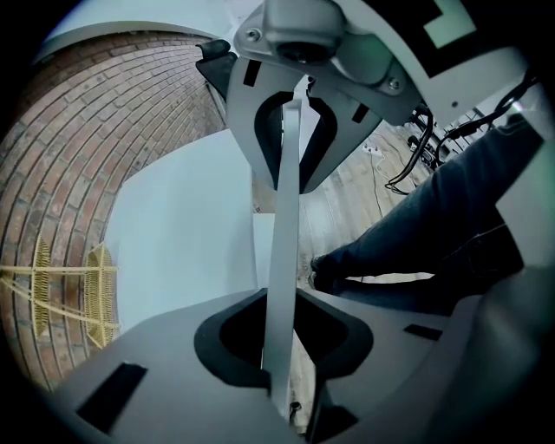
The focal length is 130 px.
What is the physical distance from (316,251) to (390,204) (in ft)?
2.58

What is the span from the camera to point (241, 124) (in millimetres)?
75

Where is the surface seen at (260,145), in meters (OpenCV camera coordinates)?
(-0.014, -0.060, 0.089)

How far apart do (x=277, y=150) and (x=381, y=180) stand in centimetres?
135.2

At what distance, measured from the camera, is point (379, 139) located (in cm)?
122.3

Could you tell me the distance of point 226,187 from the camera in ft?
0.76

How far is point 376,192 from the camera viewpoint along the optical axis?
3.206 ft

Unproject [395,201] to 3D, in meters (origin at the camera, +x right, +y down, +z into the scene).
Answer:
(1.012, -0.204, 0.926)

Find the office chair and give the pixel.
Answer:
[282,259]

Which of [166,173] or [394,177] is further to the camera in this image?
[394,177]

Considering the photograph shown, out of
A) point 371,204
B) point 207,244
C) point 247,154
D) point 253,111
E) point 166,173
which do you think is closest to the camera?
point 253,111

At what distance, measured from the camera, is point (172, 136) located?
0.63 meters

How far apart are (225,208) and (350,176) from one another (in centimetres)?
120.1

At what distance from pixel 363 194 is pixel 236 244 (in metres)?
1.15

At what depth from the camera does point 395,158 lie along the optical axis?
1.08 metres

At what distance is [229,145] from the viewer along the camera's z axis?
0.28m

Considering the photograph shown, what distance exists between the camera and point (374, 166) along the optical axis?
1.07 m

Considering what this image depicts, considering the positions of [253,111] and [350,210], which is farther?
[350,210]
